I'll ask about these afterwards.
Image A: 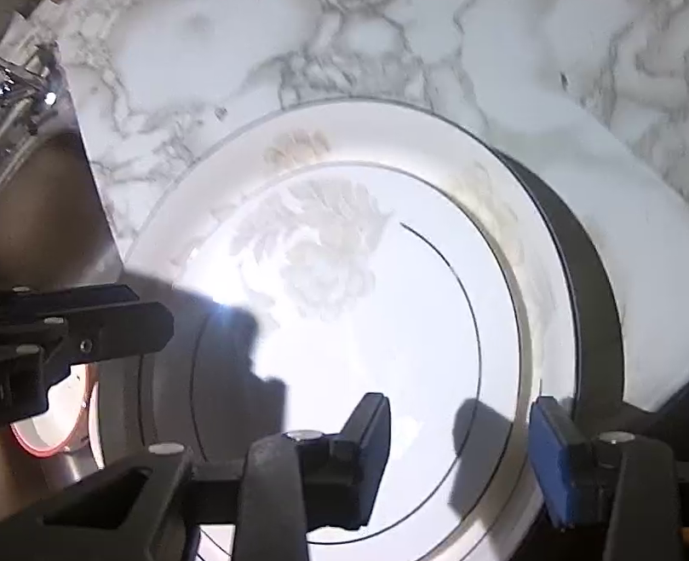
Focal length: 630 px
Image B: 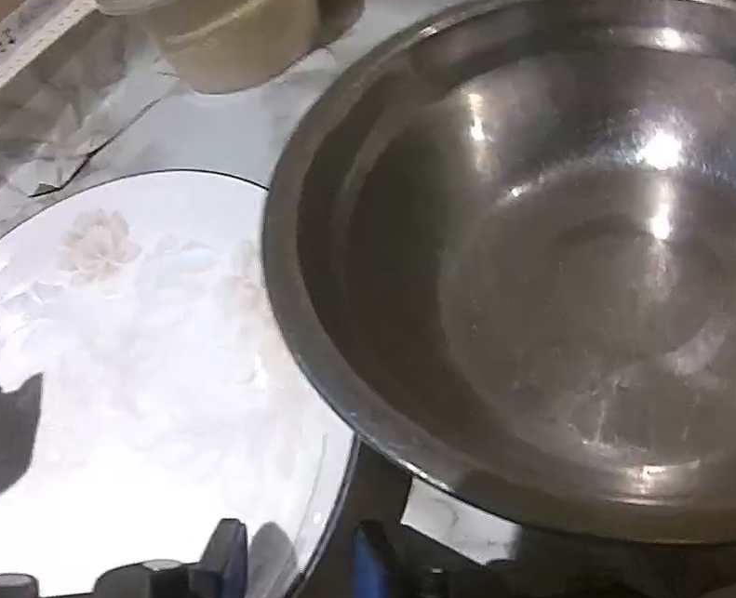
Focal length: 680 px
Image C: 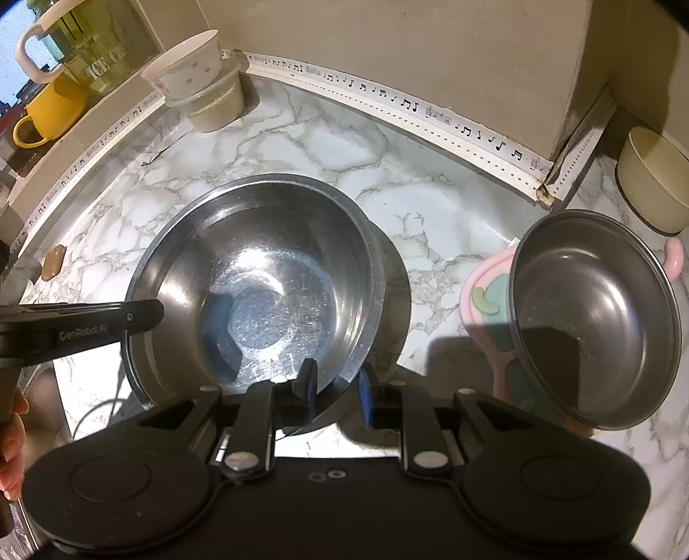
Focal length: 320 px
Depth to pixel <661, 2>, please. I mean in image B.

Somewhere near 206 millimeters.

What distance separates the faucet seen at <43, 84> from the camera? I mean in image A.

Looks like 486 millimeters.

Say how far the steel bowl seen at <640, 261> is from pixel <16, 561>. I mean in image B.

Estimated: 228 millimeters.

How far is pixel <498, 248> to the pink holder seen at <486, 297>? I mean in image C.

~106 millimeters

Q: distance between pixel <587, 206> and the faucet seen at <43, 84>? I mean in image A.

I get 463 millimeters.

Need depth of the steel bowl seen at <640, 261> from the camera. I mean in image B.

I'd say 210 millimeters.

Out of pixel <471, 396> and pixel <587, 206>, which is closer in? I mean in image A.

It's pixel <471, 396>.

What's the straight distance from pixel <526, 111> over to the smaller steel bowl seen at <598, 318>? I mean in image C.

I'd say 144 millimeters.

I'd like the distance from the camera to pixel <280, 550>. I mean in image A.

It's 67 millimeters away.

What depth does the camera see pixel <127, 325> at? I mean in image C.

Looks like 158 millimeters.

